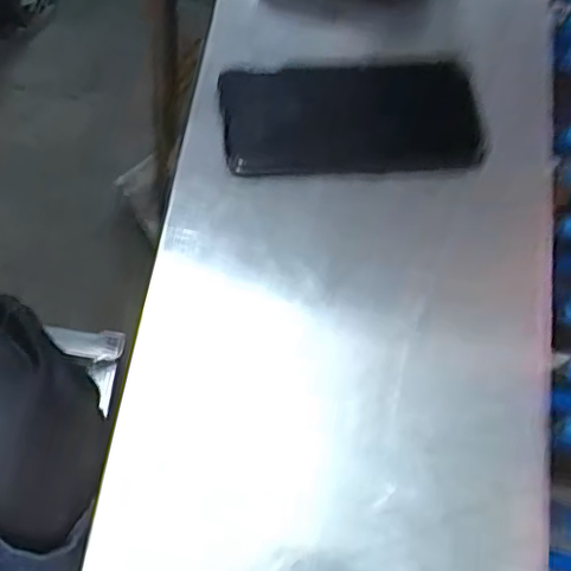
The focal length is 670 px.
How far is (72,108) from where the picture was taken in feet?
4.04

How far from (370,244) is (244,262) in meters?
0.07

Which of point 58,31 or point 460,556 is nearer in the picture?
point 460,556

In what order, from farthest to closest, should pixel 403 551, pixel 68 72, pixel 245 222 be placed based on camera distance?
pixel 68 72, pixel 245 222, pixel 403 551

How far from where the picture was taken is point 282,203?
1.340ft

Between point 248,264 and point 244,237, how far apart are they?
0.66 inches

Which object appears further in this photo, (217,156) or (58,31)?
(58,31)

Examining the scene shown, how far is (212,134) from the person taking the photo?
409 millimetres

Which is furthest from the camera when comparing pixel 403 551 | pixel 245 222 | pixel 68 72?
pixel 68 72

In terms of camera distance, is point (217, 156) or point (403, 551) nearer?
point (403, 551)

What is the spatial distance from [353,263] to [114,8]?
3.624ft

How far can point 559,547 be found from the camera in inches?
16.09

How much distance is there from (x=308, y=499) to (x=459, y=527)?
3.07 inches

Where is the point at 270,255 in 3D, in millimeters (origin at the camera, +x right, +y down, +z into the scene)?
(-11, -18, 400)

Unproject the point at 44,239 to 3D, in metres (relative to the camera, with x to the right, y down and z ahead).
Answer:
(-0.445, -0.085, 1.177)

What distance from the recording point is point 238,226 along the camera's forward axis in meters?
0.40

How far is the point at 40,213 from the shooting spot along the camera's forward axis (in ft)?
3.89

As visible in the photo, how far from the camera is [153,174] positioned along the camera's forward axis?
3.791 feet

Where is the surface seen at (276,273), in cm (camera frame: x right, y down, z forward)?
(-0.7, -0.7, 39.8)

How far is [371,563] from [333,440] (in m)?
0.06

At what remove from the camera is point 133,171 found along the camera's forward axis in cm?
115.9

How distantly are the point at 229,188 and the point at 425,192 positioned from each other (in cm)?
12.1

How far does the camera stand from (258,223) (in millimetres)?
403
